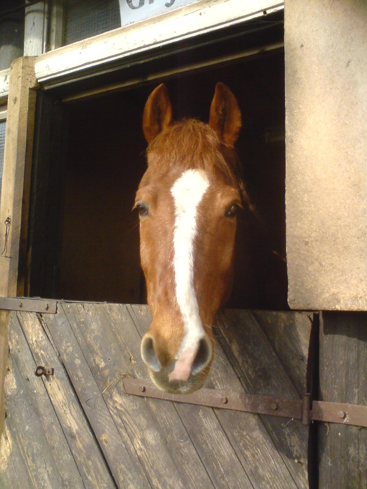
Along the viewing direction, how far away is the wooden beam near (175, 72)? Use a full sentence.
The wooden beam near (175, 72) sits 4.9 feet from the camera.
